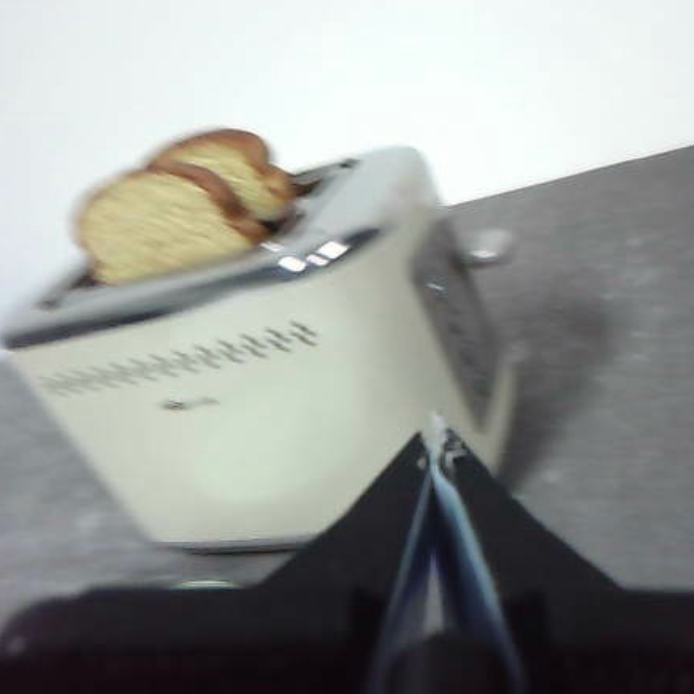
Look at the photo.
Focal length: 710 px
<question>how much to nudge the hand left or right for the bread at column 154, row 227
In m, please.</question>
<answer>left: 0.141 m</answer>
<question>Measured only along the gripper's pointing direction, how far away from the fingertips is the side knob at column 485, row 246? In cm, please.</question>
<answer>26.3 cm</answer>
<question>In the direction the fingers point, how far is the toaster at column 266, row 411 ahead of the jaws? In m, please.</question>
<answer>0.195 m</answer>
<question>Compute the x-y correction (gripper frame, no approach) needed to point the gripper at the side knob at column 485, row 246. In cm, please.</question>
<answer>right: 2.8 cm, down: 3.6 cm</answer>
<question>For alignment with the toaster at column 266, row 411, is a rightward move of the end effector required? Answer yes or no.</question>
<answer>no</answer>
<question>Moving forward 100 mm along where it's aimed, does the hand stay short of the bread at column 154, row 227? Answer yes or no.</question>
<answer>yes</answer>
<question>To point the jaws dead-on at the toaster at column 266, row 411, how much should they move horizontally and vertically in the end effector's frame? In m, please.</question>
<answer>left: 0.083 m, down: 0.101 m</answer>
